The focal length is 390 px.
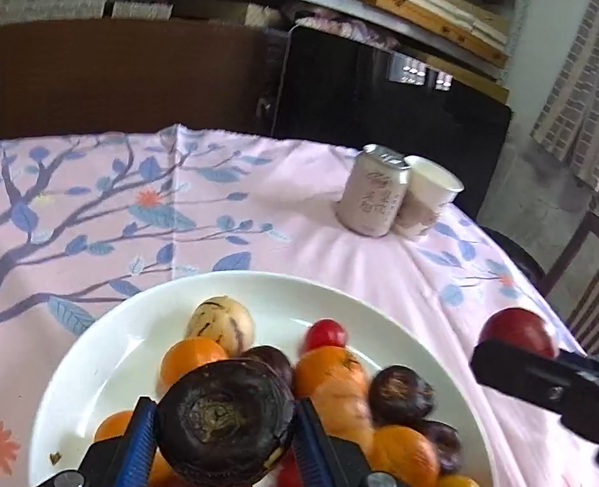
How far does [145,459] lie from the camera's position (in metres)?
0.086

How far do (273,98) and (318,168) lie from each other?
2.150 ft

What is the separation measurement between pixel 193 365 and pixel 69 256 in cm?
17.1

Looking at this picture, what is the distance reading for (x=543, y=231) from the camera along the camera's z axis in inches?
54.59

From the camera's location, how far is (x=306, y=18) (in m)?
1.107

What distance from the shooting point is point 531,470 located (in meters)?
0.232

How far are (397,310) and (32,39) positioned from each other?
1.055 metres

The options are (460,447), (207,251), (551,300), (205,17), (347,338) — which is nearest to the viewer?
(460,447)

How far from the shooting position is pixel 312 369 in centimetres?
20.8

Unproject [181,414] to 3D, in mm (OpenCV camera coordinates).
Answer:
(-32, 48, 99)

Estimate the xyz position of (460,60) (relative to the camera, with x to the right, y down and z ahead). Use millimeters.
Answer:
(651, -729, 1323)

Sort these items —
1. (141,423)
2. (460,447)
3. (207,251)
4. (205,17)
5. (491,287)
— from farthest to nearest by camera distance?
(205,17)
(491,287)
(207,251)
(460,447)
(141,423)

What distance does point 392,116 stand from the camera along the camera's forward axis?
47.24 inches

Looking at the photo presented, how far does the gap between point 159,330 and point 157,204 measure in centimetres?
18.8

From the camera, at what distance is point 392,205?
426 mm

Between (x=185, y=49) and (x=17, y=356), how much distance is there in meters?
0.981

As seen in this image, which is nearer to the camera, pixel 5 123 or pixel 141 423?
pixel 141 423

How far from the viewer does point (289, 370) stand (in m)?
0.208

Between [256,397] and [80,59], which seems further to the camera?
[80,59]

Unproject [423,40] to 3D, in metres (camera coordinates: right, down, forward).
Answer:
(0.468, -0.731, 1.218)

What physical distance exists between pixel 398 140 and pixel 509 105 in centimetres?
66.4

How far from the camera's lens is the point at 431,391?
0.773ft

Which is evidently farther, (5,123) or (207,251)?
(5,123)
